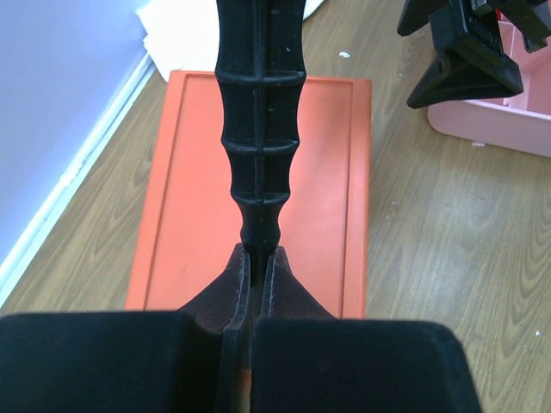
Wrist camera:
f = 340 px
[request] between point [419, 290] and point [347, 125] which is further from camera
[reply] Point [419, 290].
[request] between point [497, 306] and point [371, 30] which is further from camera
[reply] Point [371, 30].
[request] between point [95, 323] and point [363, 229] which is further from camera
[reply] Point [363, 229].
